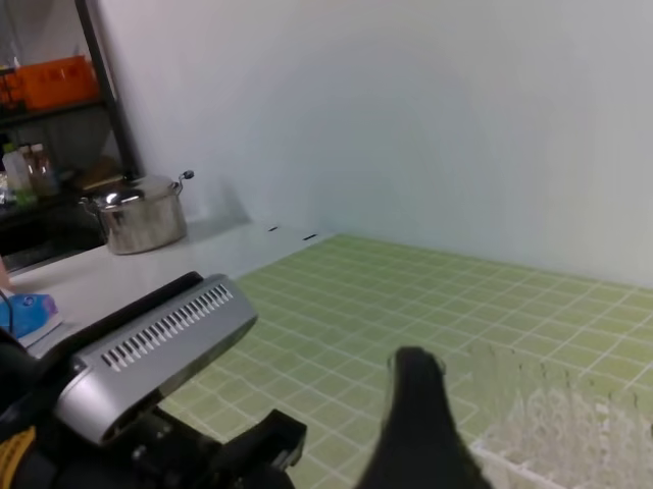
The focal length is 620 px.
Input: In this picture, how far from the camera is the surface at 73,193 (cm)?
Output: 200.1 centimetres, roughly.
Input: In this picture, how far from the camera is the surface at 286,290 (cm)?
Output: 103.0 centimetres, roughly.
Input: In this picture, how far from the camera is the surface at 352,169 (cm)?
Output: 119.4 centimetres, roughly.
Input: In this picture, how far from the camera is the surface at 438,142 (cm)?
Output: 101.0 centimetres, roughly.
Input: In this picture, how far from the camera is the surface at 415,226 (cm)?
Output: 111.8 centimetres, roughly.
